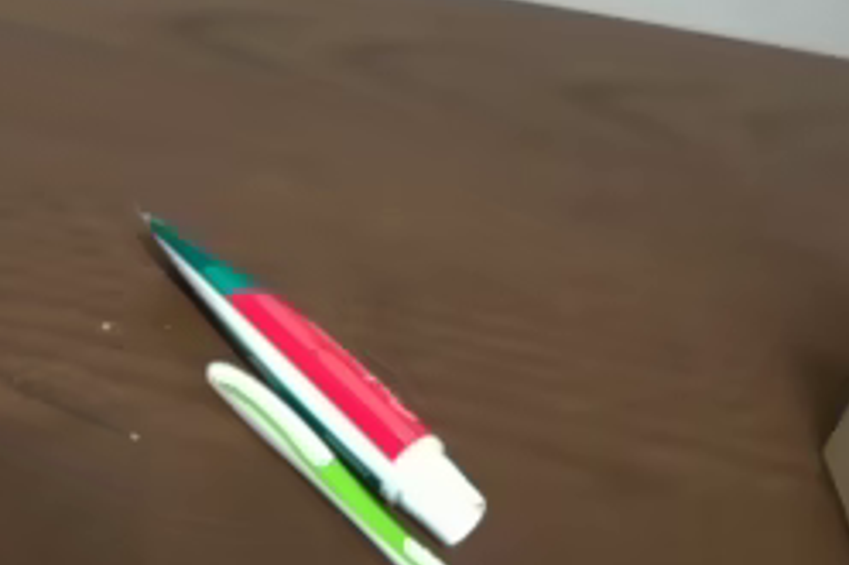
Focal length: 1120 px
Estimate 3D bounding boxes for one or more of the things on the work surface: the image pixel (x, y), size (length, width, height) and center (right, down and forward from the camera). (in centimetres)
- red toothpaste tube: [320, 378], [12.6, 1.8, 2.1], [-3.7, 3.2, 33.5] cm

